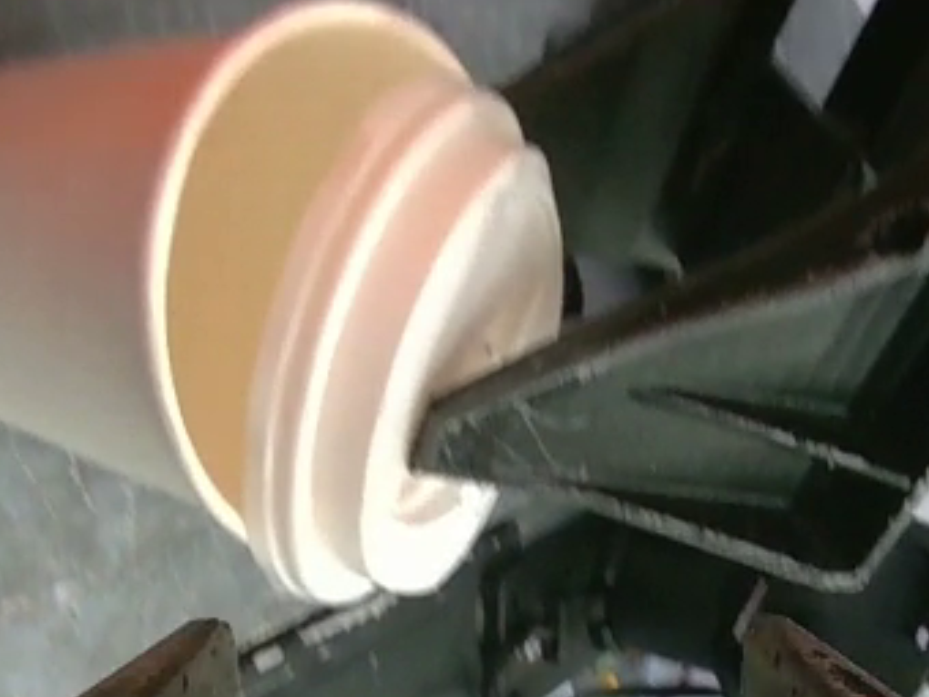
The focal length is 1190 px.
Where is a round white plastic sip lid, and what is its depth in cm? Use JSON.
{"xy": [419, 291], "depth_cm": 16.8}
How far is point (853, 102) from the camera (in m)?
0.23
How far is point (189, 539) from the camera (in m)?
0.32
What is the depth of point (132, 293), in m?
0.16
